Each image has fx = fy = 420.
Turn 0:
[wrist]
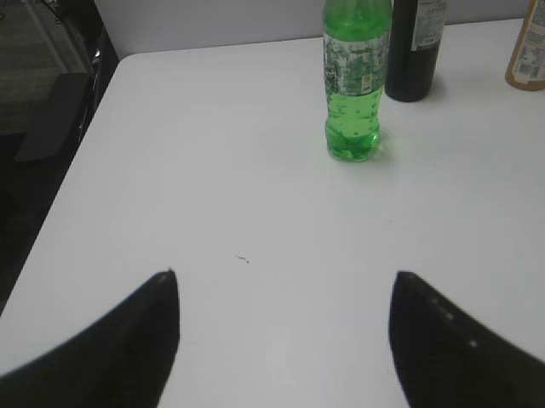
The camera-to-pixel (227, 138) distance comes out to 52.4 centimetres.
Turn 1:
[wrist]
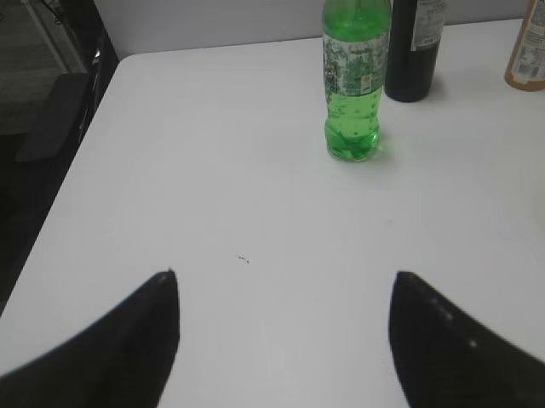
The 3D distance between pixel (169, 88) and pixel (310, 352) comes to 42.3 centimetres.
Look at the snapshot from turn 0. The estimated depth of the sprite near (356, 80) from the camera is 38.5 centimetres.
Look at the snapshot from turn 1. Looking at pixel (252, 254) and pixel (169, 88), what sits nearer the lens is pixel (252, 254).
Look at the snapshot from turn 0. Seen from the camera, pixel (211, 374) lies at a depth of 33.8 centimetres.
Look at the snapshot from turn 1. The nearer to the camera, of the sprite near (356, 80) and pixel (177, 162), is the sprite near (356, 80).
